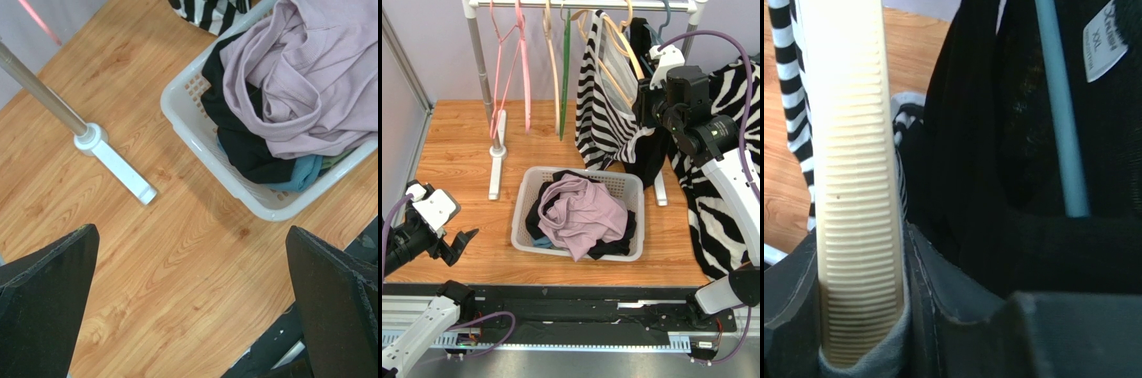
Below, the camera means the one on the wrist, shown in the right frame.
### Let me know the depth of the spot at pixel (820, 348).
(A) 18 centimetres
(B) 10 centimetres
B

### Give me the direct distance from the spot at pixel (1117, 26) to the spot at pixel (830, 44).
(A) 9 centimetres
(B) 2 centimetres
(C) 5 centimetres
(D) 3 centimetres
A

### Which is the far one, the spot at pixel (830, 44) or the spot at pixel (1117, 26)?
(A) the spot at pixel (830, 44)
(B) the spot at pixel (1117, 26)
B

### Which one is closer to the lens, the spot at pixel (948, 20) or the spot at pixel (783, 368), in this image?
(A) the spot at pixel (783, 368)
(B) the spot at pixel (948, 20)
A

